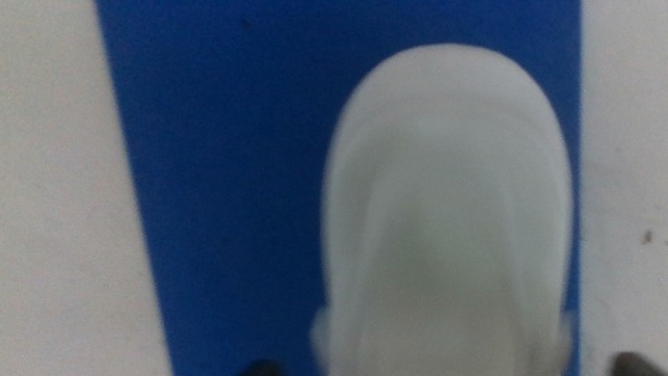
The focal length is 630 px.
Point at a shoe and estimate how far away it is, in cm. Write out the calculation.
Location: (442, 331)
Edges: (326, 272), (566, 272)
Size in pixels = 566 - 326 = 240 px
Physical size: about 5.4 cm
Distance = focal length * physical size / size in pixels = 630 * 5.4 / 240 = 14.2 cm
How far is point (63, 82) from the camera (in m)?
0.134
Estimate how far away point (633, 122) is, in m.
0.135
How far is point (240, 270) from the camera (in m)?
0.144
